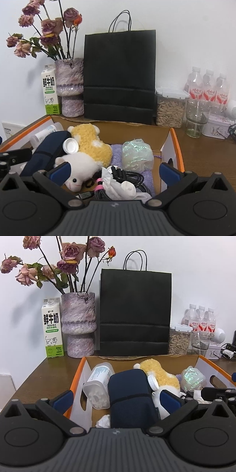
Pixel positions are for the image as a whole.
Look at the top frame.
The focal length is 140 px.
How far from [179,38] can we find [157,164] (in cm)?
46.3

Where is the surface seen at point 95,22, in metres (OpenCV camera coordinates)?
(-0.095, -0.414, 0.473)

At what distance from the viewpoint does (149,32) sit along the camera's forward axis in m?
0.348

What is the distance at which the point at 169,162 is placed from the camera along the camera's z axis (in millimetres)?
225

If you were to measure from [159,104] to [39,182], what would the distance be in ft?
1.387

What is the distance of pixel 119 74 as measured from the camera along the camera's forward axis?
431 millimetres

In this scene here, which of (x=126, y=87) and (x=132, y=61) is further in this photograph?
(x=126, y=87)

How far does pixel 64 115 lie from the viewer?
547 mm

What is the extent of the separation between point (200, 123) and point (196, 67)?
210mm

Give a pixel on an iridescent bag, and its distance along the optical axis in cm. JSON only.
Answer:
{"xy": [136, 154], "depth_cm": 22.8}

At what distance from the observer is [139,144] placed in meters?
0.243

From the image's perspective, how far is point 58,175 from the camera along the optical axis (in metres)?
0.096

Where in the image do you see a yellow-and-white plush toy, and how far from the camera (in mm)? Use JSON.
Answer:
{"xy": [89, 145], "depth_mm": 237}

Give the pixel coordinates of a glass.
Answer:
(195, 118)

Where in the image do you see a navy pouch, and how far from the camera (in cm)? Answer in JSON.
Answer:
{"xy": [49, 145], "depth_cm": 22.1}

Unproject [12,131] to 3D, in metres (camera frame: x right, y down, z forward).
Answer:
(-0.887, 0.090, 0.887)

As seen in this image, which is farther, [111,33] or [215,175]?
[111,33]

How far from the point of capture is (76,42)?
52.2 cm

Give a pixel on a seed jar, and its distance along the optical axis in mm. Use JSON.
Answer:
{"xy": [170, 107], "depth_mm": 427}

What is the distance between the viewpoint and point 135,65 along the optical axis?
403mm

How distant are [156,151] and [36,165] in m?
0.262

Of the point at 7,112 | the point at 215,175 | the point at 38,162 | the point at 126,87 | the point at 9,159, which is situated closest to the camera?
the point at 215,175
